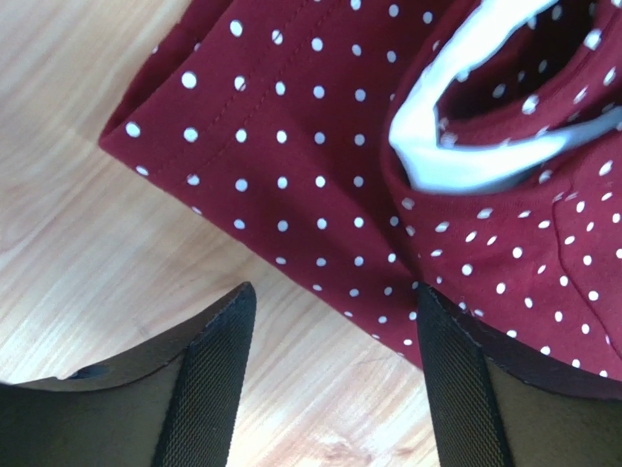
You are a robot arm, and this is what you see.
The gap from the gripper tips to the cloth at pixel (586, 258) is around 9.5 cm.
